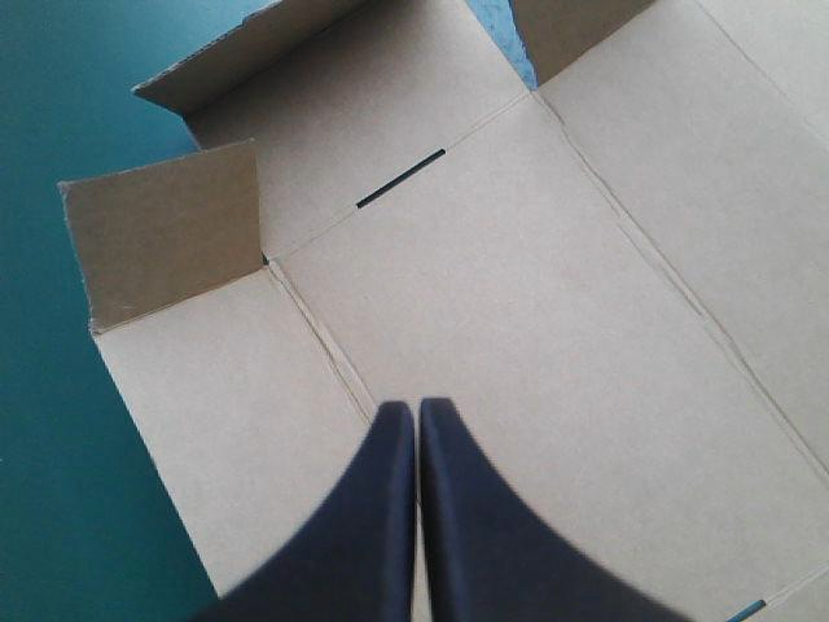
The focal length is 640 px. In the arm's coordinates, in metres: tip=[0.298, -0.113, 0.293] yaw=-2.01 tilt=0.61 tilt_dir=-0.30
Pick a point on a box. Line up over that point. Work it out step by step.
Box: at (544, 312)
Spot straight below the gripper: (457, 437)
Gap right in the picture ~ 0.049 m
Gap up in the picture ~ 0.063 m
Picture right, in the arm's axes = (cos(yaw), sin(yaw)) = (cos(-2.01), sin(-2.01)) = (-0.425, -0.905)
Picture up, in the arm's axes = (-sin(yaw), cos(yaw)) = (0.905, -0.425)
Move = gap right * picture right + gap up * picture up = 0.049 * (-0.425, -0.905) + 0.063 * (0.905, -0.425) = (0.036, -0.071) m
Target = tip + move = (0.298, -0.113) + (0.036, -0.071) = (0.334, -0.184) m
Distance to move = sqrt(0.036**2 + (-0.071)**2) = 0.080 m
Lined up before moving (within 0.02 m)? 0.080 >= 0.02, so no
